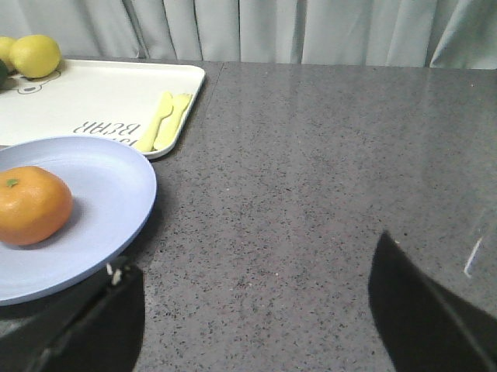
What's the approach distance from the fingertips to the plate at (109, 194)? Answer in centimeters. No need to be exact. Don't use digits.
twenty-eight centimetres

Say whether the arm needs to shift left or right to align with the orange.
left

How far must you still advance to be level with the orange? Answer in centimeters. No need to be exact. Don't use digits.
twenty-one centimetres

